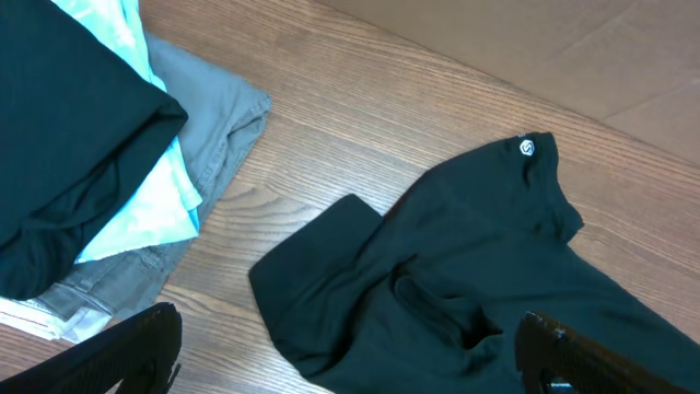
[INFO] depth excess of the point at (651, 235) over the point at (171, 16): 9.1 cm
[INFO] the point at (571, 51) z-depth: 40.1 cm
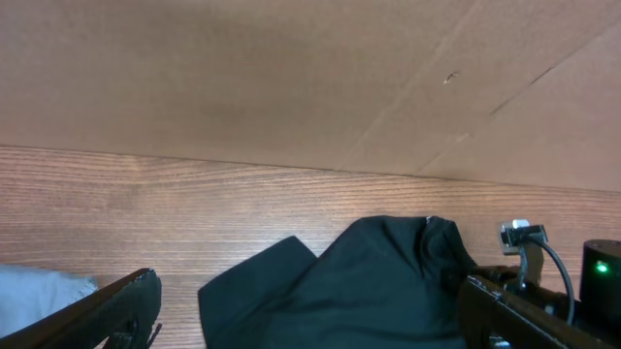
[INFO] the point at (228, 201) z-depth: 45.2 cm
